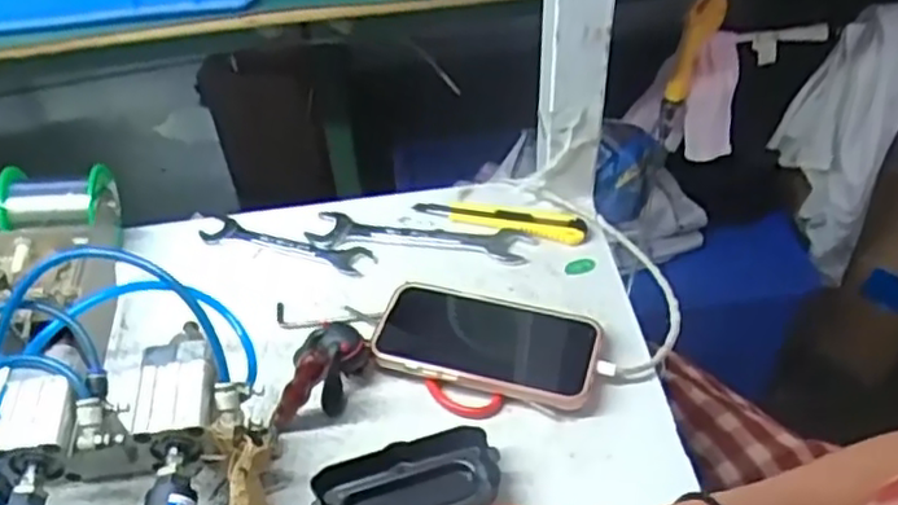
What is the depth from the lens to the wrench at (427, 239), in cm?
63.7
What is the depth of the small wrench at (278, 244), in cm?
65.1
